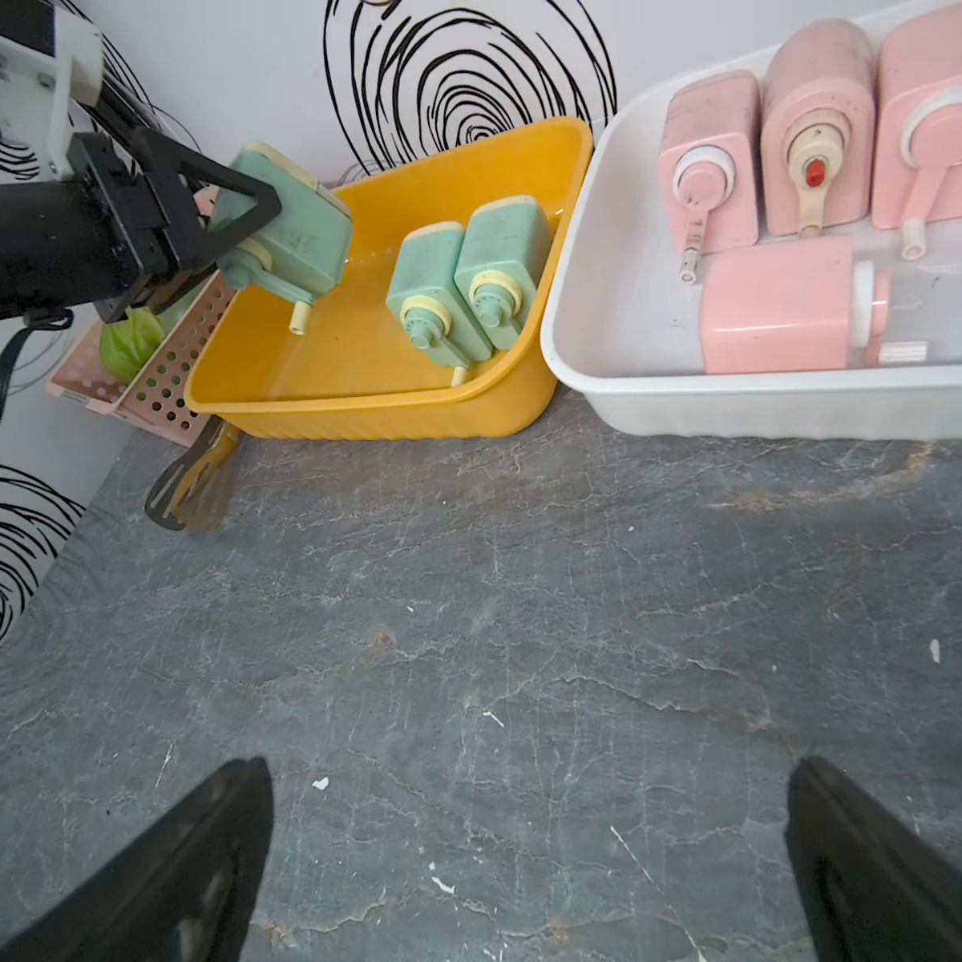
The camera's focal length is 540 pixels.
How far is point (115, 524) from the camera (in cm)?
56.0
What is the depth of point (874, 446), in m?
0.271
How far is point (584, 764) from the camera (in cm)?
26.2
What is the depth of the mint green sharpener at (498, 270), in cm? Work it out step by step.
True span ≈ 8.7 cm
Edge pixels: (482, 328), (521, 195)
Span in the image = √((521 − 482)² + (328 − 195)²) = 139 px
Distance from the camera = focal length × true span ÷ span in the image = 540 × 8.7 ÷ 139 = 33.8 cm
